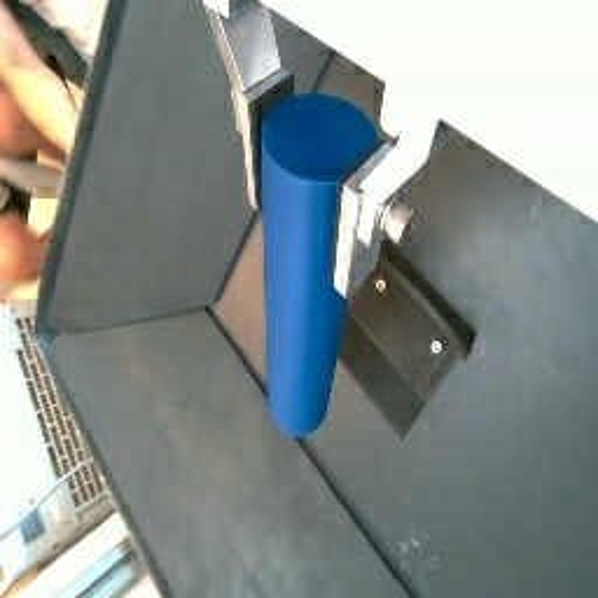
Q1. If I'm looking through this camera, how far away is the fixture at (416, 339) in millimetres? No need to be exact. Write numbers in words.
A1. Three hundred ninety-one millimetres.

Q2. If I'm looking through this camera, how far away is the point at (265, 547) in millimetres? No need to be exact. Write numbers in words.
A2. Four hundred thirty-five millimetres.

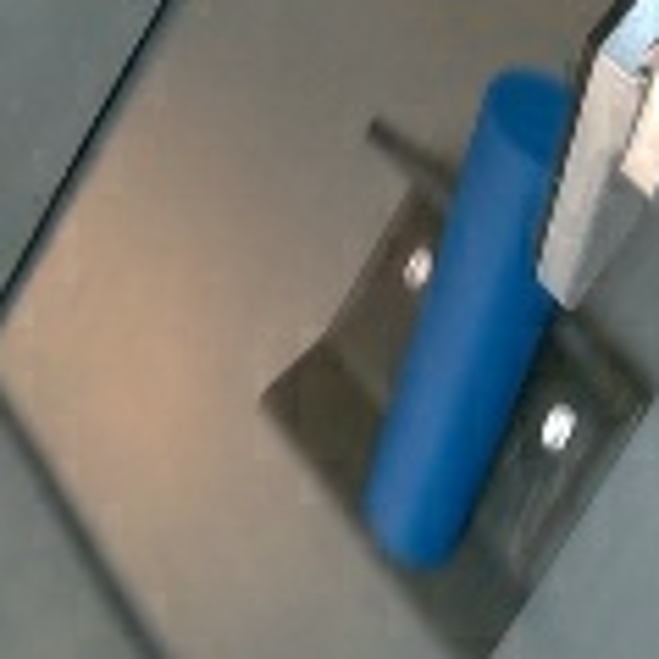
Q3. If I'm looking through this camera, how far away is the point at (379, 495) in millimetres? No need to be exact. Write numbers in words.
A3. Three hundred forty millimetres.

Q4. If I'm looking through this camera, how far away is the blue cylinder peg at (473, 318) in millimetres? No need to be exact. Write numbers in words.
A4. Two hundred seventy-five millimetres.

